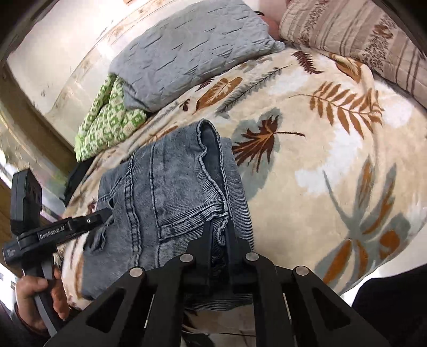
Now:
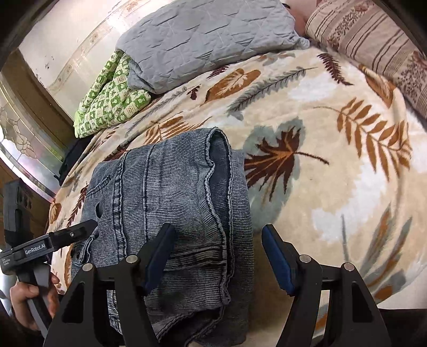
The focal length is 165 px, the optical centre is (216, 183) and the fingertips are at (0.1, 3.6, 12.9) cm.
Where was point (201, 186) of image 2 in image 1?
[197, 164]
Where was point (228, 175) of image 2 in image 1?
[219, 153]
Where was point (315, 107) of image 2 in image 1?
[290, 96]
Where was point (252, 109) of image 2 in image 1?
[237, 109]
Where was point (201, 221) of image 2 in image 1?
[201, 190]
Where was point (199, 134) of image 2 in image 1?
[191, 126]
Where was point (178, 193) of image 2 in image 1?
[179, 172]
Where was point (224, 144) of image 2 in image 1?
[212, 131]
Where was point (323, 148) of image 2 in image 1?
[299, 125]
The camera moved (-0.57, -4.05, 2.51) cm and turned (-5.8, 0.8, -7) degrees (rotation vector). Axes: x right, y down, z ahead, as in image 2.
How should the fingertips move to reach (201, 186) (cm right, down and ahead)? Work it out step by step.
In image 1: (197, 164)
Lens distortion: small
Without the rotation = (197, 164) rotated by (5.8, -0.8, 7) degrees = (198, 144)
Shift in y = 144 − 186 = -42 px
Pixels from centre = 144 − 183 = -39 px
Depth = (focal length × move down − pixels from centre × move ahead) ÷ shift = (165 × (-4.05) − (-39) × 2.51) ÷ (-42) = (-668.25 − (-97.89)) ÷ (-42) = -570.36 ÷ (-42) = 13.6 cm
Right of the camera = (x − centre x) × depth ÷ focal length = (201 − 216) × 13.6 ÷ 165 = -1.2 cm
Down from the camera = (y − centre y) × depth ÷ focal length = (186 − 183) × 13.6 ÷ 165 = 0.2 cm
From the fingertips = (right, down, depth) − fingertips = (-1.2, 0.2, 13.6) − (0.1, 3.6, 12.9) = (-1.3, -3.4, 0.7) cm
Between the fingers? no
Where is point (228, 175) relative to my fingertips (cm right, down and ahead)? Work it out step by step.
In image 1: (219, 153)
Lens distortion: small
Without the rotation = (219, 153) rotated by (5.8, -0.8, 7) degrees = (221, 136)
Shift in y = 136 − 175 = -39 px
Pixels from centre = 136 − 183 = -47 px
Depth = (focal length × move down − pixels from centre × move ahead) ÷ shift = (165 × (-4.05) − (-47) × 2.51) ÷ (-39) = (-668.25 − (-117.97)) ÷ (-39) = -550.28 ÷ (-39) = 14.1 cm
Right of the camera = (x − centre x) × depth ÷ focal length = (228 − 216) × 14.1 ÷ 165 = 1.0 cm
Down from the camera = (y − centre y) × depth ÷ focal length = (175 − 183) × 14.1 ÷ 165 = -0.7 cm
From the fingertips = (right, down, depth) − fingertips = (1.0, -0.7, 14.1) − (0.1, 3.6, 12.9) = (0.9, -4.3, 1.2) cm
Between the fingers? no
